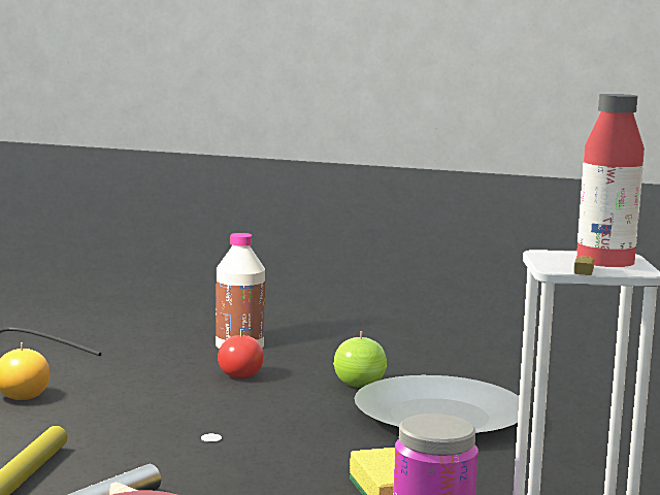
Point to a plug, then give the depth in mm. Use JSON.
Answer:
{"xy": [584, 265], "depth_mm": 896}

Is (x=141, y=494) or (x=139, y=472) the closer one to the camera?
(x=141, y=494)

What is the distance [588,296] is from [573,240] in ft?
1.67

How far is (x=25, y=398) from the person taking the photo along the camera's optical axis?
1.38 meters

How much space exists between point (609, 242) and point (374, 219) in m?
1.76

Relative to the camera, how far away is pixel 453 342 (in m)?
1.69

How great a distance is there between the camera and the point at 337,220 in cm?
265.6

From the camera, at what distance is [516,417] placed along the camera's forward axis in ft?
4.39

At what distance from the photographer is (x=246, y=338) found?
1.49 m

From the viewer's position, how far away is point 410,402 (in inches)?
55.70

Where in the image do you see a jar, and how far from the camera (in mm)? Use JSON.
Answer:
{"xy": [435, 456], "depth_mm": 979}

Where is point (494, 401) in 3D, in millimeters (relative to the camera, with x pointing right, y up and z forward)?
(202, -190, 1407)

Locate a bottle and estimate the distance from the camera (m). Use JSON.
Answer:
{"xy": [612, 185], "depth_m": 0.916}

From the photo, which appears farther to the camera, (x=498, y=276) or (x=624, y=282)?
(x=498, y=276)

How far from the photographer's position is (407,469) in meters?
0.99

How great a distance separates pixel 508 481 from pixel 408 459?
249mm

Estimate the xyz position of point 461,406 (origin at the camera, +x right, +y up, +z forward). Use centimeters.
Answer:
(16.2, -19.6, 140.6)

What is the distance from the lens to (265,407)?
139.2 cm

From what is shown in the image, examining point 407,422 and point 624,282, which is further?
point 407,422

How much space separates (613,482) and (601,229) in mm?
243
